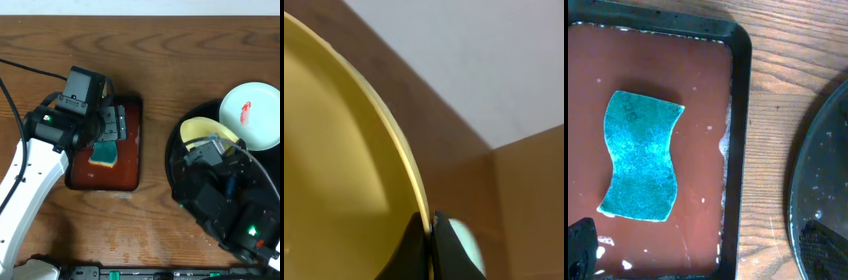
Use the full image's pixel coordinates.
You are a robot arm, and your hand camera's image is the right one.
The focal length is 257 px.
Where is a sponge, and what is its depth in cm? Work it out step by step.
Position in the image: (639, 158)
Edge pixels: (635, 219), (645, 96)
Apparent size = √((645 - 635)² + (219 - 96)²) = 123 px
Real size ≈ 11.6 cm
Distance = focal length × real size / apparent size = 257 × 11.6 / 123 = 24.2 cm
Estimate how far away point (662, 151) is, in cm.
24.4
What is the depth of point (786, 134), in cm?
30.2
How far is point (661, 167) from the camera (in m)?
0.243
